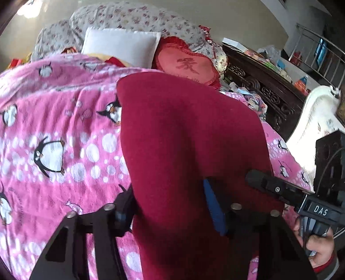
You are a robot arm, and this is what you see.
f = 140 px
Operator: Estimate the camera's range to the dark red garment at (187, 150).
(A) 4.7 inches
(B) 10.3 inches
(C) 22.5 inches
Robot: A
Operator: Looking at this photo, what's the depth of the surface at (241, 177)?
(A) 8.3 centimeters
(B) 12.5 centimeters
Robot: B
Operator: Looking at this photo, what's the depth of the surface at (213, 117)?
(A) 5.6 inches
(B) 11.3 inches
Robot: A
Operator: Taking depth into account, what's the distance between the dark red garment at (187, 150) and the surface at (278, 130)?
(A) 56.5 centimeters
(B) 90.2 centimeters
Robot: B
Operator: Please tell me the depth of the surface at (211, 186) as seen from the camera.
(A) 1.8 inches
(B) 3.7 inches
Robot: B
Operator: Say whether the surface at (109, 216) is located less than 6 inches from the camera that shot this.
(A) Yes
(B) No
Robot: A
